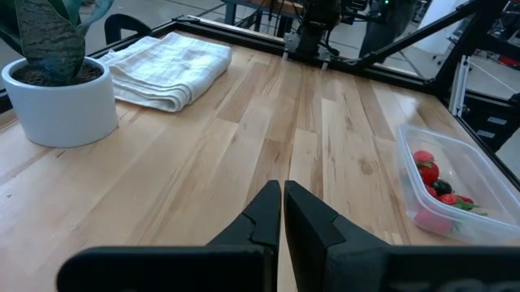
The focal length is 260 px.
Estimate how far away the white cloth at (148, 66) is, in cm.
44.8
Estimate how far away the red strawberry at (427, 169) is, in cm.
33.1
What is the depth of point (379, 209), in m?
0.32
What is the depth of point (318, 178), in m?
0.34
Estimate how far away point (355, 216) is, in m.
0.30
